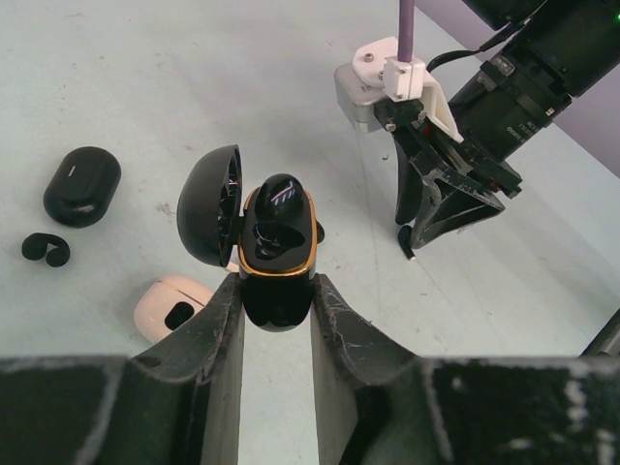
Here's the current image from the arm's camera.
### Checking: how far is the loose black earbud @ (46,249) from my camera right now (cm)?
That's 25.0 cm.

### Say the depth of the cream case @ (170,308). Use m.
The cream case @ (170,308) sits about 0.239 m away.

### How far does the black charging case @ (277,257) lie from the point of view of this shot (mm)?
Maybe 116 mm.

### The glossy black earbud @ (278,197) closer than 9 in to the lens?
Yes

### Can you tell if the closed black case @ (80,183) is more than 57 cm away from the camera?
No

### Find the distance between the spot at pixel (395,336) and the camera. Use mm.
Maybe 312 mm.

